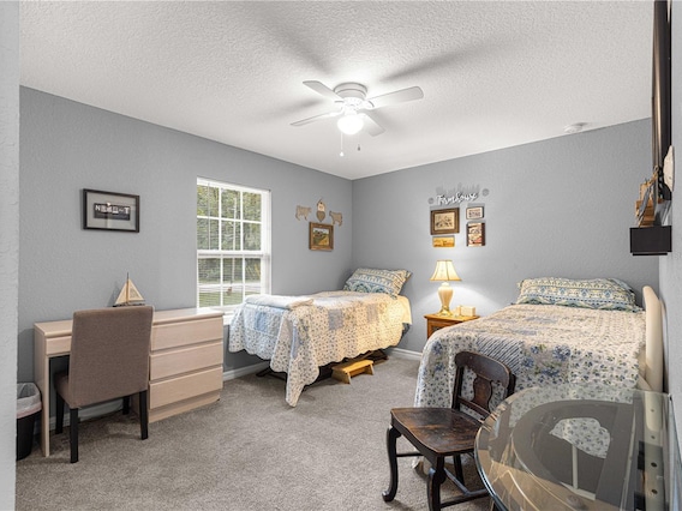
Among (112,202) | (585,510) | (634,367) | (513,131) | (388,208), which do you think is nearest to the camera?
(585,510)

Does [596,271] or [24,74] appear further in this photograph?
[596,271]

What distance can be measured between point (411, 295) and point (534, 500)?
4042 millimetres

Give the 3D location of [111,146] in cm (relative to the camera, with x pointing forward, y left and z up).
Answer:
(300, 189, 89)

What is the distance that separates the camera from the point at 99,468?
214cm

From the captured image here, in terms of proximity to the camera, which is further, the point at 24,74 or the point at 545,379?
the point at 24,74

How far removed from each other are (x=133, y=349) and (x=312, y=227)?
8.99ft

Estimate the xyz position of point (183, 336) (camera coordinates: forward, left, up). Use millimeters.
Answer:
(2855, 1229, -630)

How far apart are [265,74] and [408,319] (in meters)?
3.26

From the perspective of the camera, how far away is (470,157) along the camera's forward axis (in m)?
4.31

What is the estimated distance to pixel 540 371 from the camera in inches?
75.6

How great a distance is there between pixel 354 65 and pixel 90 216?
2.30 m

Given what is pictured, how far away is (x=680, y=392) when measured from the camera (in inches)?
31.9

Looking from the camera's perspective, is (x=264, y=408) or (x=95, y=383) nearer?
(x=95, y=383)

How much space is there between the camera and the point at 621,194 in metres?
3.40

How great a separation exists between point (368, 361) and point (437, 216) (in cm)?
192

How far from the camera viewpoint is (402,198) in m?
4.88

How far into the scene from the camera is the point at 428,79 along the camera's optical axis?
8.27 feet

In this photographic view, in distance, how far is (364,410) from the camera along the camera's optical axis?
3.02 meters

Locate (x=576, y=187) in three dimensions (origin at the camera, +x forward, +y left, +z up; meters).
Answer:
(3.63, -2.26, 0.65)

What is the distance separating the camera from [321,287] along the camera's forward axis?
4.91 metres

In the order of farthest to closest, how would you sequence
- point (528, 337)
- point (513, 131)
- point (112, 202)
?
1. point (513, 131)
2. point (112, 202)
3. point (528, 337)

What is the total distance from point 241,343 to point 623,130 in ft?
13.2
